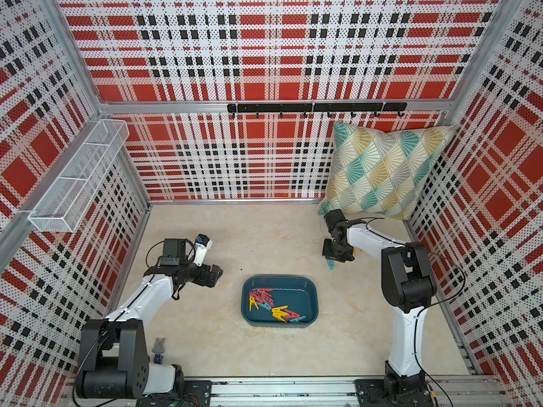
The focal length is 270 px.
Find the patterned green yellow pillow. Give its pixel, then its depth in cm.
(375, 173), 96.4 cm
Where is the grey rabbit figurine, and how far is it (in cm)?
(158, 348), 81.4 cm
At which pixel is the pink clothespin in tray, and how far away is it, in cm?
(261, 295), 93.6 cm
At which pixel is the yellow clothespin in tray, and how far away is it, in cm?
(278, 312), 89.7 cm
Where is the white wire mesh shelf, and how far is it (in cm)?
(63, 205), 70.5 cm
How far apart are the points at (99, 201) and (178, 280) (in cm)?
51.2
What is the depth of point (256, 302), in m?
0.92
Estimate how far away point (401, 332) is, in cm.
60.7
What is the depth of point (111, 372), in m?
0.43
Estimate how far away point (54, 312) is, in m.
0.73
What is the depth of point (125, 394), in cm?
42.5
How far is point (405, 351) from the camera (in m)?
0.62
